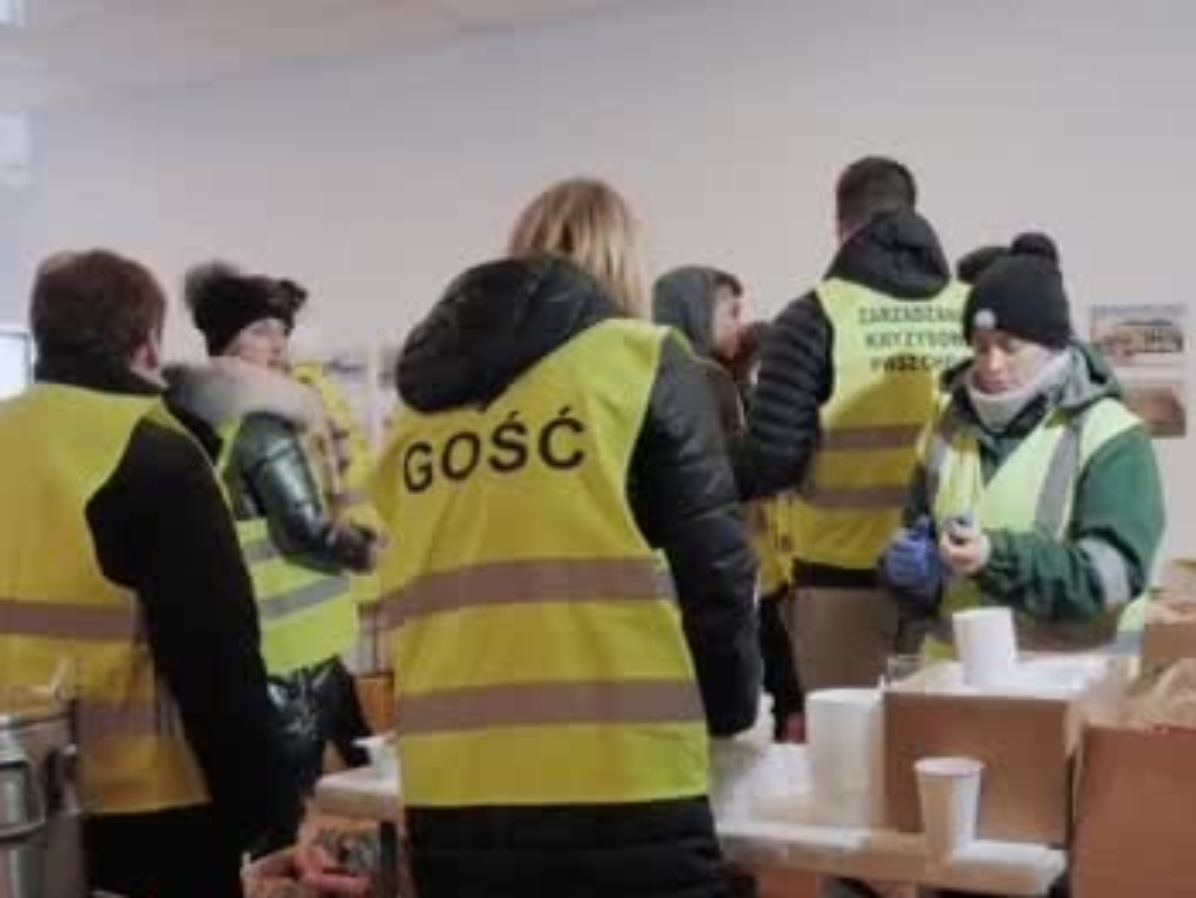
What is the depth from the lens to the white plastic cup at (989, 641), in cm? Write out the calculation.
Edge pixels: (985, 607), (985, 686)
True size across the view ≈ 9.1 cm
Apparent size = 686 − 607 = 79 px
Focal length ≈ 1630 px
Depth = focal length × true size ÷ apparent size = 1630 × 9.1 ÷ 79 = 187.8 cm
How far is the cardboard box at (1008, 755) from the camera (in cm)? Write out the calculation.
Edge pixels: (882, 762), (1075, 762)
True size across the view ≈ 20.6 cm
Apparent size = 1075 − 882 = 193 px
Depth = focal length × true size ÷ apparent size = 1630 × 20.6 ÷ 193 = 174.0 cm
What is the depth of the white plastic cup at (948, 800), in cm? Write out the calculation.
Edge pixels: (948, 756), (948, 855)
True size across the view ≈ 10.4 cm
Apparent size = 855 − 756 = 99 px
Depth = focal length × true size ÷ apparent size = 1630 × 10.4 ÷ 99 = 171.2 cm
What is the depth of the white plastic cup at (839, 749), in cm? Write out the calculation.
Edge pixels: (846, 688), (846, 826)
True size across the view ≈ 16.0 cm
Apparent size = 826 − 688 = 138 px
Depth = focal length × true size ÷ apparent size = 1630 × 16.0 ÷ 138 = 189.0 cm
